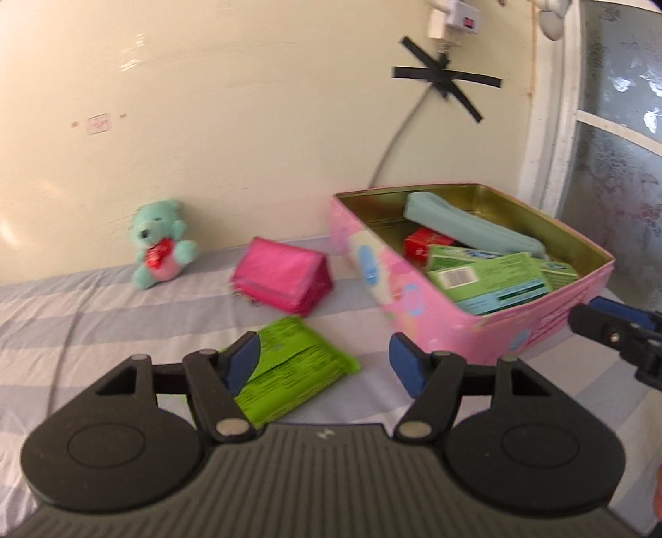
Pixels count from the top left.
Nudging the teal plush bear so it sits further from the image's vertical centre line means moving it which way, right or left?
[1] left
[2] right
1
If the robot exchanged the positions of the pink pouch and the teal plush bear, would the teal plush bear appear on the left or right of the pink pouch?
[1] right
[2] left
1
